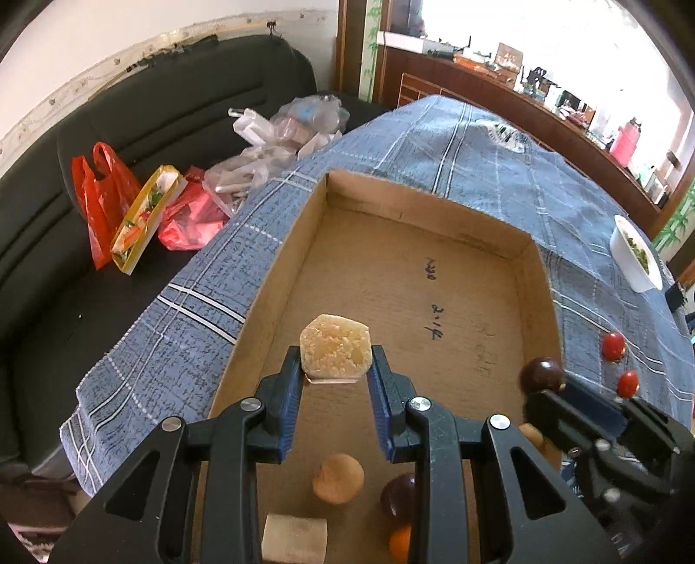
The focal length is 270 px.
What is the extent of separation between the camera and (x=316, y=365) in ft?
0.342

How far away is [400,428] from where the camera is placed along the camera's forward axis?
72 mm

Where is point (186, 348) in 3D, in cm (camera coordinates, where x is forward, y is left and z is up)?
(14.7, 9.2, -4.0)

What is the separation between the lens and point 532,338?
170mm

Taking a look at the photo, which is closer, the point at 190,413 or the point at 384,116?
the point at 190,413

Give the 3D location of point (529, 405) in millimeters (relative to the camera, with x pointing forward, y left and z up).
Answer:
(92, -92, -57)

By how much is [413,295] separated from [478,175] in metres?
0.239

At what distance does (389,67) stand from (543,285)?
43.43 inches

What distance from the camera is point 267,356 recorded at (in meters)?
0.158

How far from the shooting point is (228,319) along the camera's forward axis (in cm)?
16.0

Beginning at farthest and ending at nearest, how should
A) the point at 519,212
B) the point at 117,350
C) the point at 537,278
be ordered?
the point at 519,212, the point at 537,278, the point at 117,350

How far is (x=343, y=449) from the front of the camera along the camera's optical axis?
13.2 centimetres

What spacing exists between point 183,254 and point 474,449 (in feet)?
2.273

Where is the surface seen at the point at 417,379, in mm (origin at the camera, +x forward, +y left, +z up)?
(157, -53, -61)

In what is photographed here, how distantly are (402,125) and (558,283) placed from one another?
0.294 meters

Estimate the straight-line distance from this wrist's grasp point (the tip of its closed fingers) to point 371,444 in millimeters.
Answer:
62

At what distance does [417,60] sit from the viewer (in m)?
0.698

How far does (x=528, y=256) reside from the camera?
20.1 cm

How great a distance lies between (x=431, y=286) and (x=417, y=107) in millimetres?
387

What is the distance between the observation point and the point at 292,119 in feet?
2.330

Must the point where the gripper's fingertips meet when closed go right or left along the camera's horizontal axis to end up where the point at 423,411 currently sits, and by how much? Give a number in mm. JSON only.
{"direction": "right", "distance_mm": 28}

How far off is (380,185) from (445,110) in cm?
36.3

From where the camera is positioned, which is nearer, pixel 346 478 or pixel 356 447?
pixel 346 478

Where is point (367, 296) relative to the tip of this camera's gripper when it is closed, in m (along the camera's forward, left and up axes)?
(0.057, -0.023, 0.026)

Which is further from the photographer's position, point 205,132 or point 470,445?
point 205,132

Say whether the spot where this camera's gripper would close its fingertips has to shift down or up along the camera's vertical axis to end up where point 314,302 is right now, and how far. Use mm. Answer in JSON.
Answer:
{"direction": "up", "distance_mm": 23}

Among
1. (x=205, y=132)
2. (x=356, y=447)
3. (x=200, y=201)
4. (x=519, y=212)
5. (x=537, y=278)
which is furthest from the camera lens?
(x=205, y=132)
